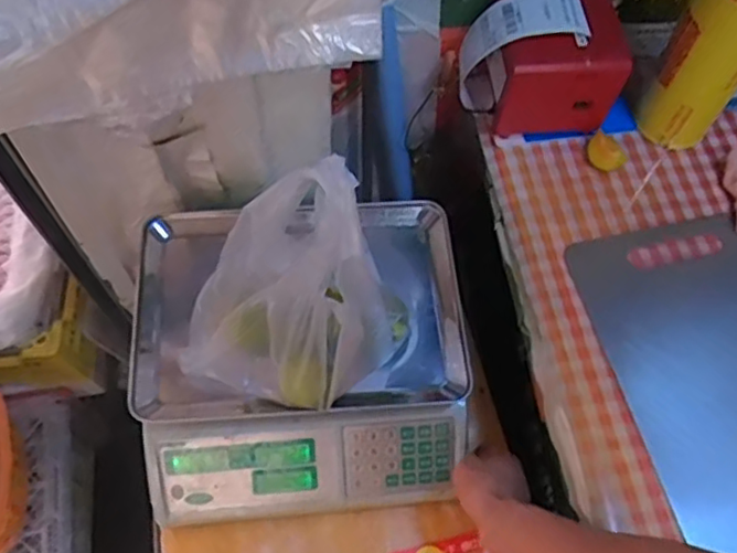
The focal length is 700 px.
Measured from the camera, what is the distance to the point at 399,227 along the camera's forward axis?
781mm

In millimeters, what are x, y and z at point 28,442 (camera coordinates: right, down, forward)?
(-544, 265, 1108)

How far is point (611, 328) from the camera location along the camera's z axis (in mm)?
697

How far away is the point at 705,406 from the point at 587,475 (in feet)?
0.46

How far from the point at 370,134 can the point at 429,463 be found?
42.4 centimetres

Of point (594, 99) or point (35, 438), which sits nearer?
point (594, 99)

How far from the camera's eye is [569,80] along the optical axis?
0.73 meters

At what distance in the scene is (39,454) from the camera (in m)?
1.09

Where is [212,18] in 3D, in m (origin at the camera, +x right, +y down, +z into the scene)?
(-0.108, -0.179, 0.480)

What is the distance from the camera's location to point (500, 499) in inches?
24.09

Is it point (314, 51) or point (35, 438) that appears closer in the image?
point (314, 51)

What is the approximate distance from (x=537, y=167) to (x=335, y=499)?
429 millimetres

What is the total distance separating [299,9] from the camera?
49.8 centimetres

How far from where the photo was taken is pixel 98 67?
46.8cm

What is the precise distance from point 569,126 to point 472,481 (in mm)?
409

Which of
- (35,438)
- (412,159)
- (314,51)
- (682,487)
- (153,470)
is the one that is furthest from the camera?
(35,438)

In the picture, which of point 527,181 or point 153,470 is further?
point 527,181

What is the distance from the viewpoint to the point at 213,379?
26.62 inches

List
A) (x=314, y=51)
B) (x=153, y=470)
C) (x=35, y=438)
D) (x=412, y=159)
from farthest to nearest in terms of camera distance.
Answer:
(x=35, y=438)
(x=412, y=159)
(x=153, y=470)
(x=314, y=51)

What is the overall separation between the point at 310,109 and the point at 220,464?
377 millimetres

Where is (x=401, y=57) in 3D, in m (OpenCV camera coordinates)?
(0.038, -0.256, 0.811)

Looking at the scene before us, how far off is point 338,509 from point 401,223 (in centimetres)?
31.8

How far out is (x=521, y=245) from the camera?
2.436ft
